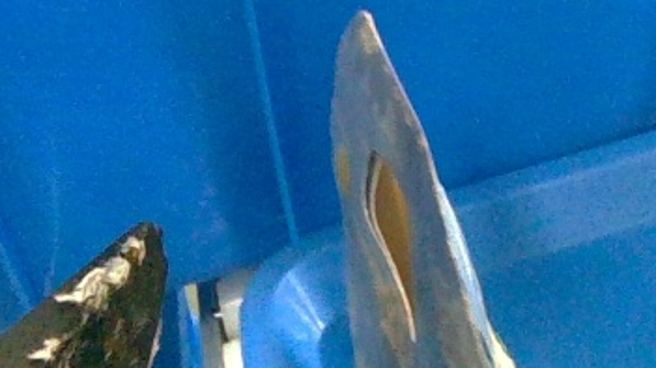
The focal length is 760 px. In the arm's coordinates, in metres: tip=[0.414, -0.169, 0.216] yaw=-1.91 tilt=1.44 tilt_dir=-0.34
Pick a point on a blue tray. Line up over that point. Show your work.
Blue tray: pixel (627, 256)
Where the gripper would land: (482, 286)
Gap right in the image ≈ 0.069 m
Gap up in the image ≈ 0.133 m
Image right, in the arm's axes = (cos(yaw), sin(yaw)) = (cos(-1.91), sin(-1.91)) = (-0.333, -0.943)
Image up, in the arm's axes = (-sin(yaw), cos(yaw)) = (0.943, -0.333)
Move = gap right · image right + gap up · image up = 0.069 · (-0.333, -0.943) + 0.133 · (0.943, -0.333) = (0.102, -0.109) m
New position = tip + move = (0.414, -0.169) + (0.102, -0.109) = (0.516, -0.278) m
Length of the move = √(0.102² + (-0.109)²) = 0.149 m
Lined up before moving (within 0.02 m)? 0.149 ≥ 0.02, so no
